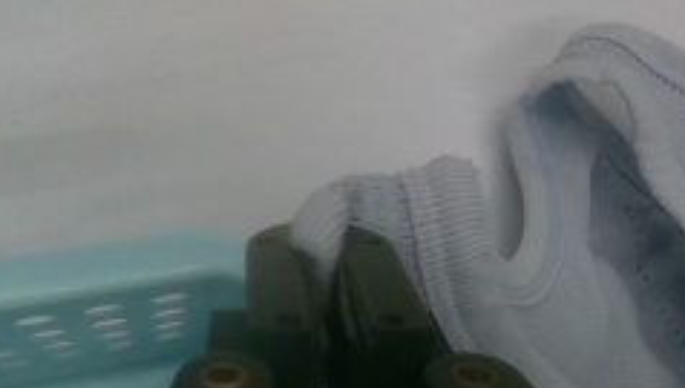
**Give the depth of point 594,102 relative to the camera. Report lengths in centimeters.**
~23.5 centimeters

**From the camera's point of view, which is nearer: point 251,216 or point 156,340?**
point 156,340

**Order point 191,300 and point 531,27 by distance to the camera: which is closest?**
point 191,300

